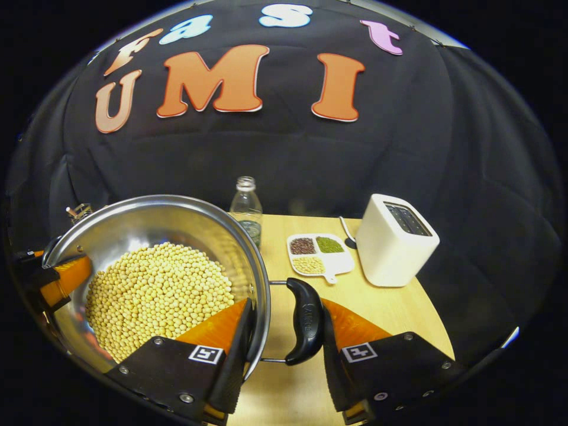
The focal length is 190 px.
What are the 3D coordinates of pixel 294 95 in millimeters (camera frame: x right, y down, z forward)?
(38, -432, 502)

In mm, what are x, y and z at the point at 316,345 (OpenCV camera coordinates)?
(20, 90, 86)

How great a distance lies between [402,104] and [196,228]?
0.81 m

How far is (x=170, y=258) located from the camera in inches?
8.01

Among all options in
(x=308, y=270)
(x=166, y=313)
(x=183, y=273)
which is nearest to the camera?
(x=166, y=313)

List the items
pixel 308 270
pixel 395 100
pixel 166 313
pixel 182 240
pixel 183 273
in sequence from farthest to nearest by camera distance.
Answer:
1. pixel 395 100
2. pixel 308 270
3. pixel 182 240
4. pixel 183 273
5. pixel 166 313

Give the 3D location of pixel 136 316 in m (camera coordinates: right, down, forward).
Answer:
(-0.159, 0.127, 0.126)

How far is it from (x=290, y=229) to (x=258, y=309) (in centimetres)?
46.1

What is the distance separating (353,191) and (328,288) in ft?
1.60

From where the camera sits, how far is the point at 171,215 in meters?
0.21

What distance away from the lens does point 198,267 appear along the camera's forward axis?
0.651 feet

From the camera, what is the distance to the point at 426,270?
67.6 centimetres

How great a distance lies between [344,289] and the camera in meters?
0.37

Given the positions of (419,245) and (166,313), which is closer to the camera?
(166,313)

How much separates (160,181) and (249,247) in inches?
26.66

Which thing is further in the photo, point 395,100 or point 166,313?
point 395,100

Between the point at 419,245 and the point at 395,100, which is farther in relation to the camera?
the point at 395,100

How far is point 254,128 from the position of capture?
0.56 m

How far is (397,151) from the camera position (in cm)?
62.9

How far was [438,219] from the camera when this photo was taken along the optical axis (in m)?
0.65

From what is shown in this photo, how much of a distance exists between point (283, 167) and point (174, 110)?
0.46 m

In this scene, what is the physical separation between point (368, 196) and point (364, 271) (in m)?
0.45

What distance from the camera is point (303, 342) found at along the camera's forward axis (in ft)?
0.29
